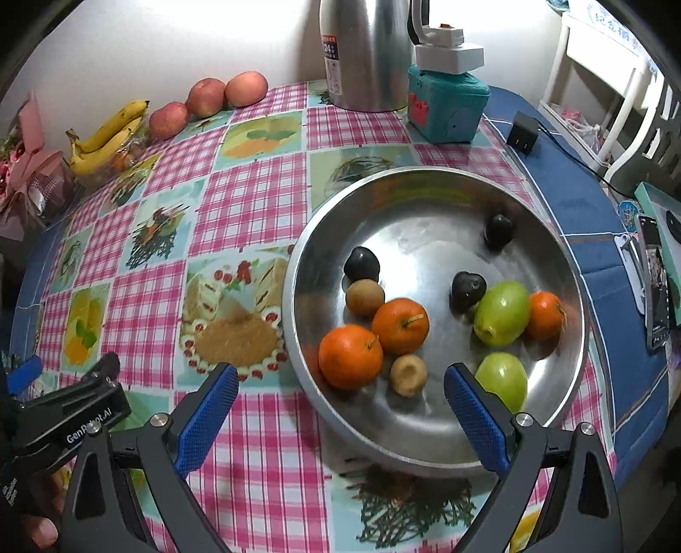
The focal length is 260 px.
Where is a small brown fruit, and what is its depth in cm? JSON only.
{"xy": [365, 294], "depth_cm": 17.2}
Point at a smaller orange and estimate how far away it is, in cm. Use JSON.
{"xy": [351, 354], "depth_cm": 14.0}
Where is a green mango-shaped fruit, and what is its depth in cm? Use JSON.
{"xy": [502, 315], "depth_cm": 14.3}
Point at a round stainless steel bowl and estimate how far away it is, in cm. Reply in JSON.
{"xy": [419, 218], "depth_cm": 21.5}
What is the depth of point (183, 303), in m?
0.205
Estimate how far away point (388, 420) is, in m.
0.151
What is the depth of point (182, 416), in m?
0.068
